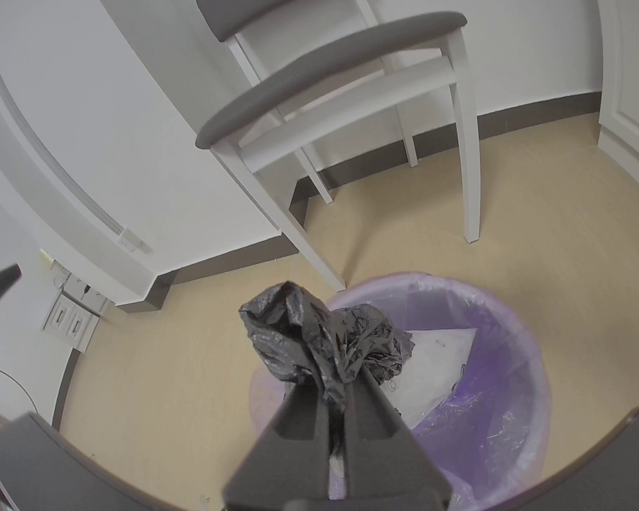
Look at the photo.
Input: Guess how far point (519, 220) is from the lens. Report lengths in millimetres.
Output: 392 millimetres.
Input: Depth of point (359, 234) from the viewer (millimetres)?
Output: 617 millimetres.
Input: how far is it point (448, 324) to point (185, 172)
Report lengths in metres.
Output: 0.622 metres.
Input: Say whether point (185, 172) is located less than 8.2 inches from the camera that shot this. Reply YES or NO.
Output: NO.
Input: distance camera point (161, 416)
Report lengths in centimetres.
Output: 55.4 centimetres.
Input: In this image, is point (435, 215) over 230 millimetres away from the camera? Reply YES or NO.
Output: YES.
